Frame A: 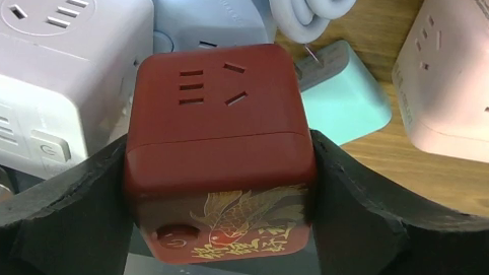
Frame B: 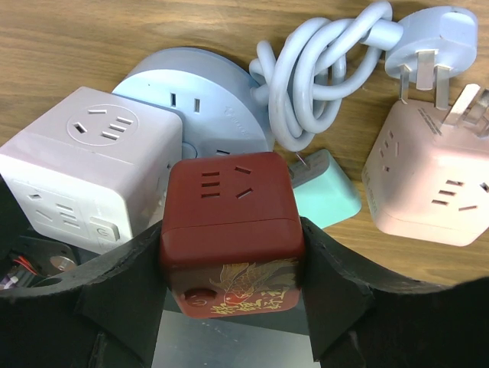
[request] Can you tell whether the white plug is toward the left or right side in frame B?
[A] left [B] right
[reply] [A]
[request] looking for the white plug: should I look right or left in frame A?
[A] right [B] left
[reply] [B]
